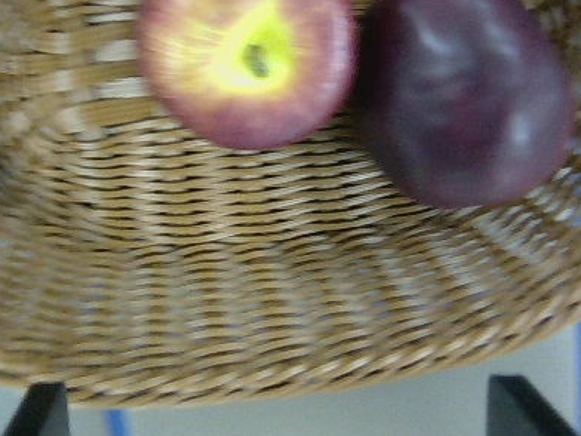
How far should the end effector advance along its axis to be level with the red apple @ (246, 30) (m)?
0.068 m
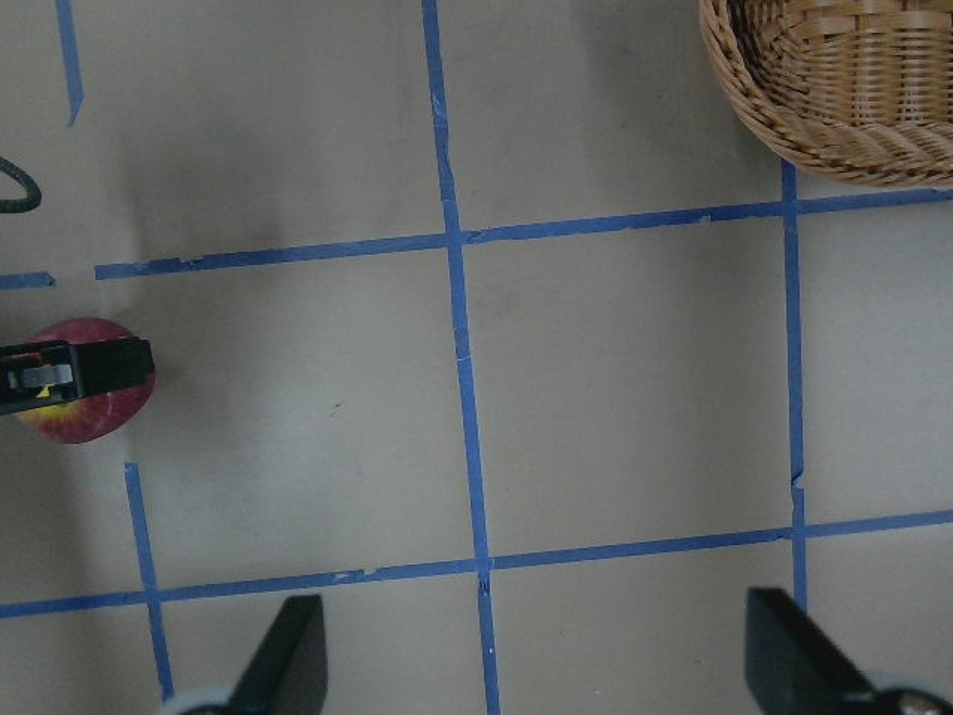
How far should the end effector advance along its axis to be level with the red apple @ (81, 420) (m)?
0.262 m
